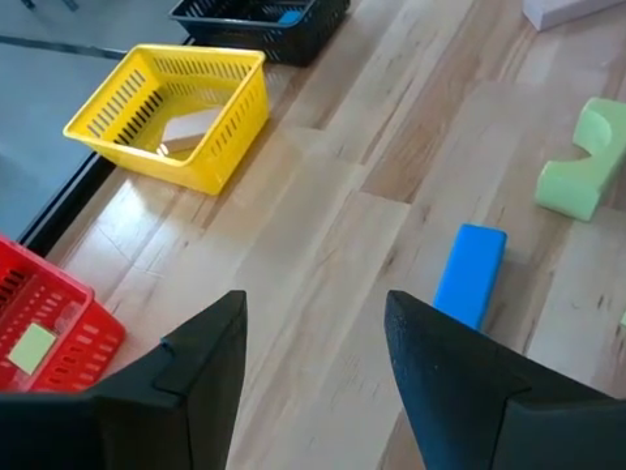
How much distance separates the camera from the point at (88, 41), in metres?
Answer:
Roughly 2.528 m from the viewpoint.
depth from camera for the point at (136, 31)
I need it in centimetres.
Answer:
It's about 238.4 cm away.
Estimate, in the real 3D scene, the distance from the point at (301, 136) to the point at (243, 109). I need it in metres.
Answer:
Estimated: 0.053 m.
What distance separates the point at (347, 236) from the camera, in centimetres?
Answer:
Estimated at 28.2 cm.
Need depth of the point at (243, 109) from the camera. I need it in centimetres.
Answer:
Around 31.6 cm.
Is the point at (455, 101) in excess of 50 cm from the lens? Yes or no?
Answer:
No.
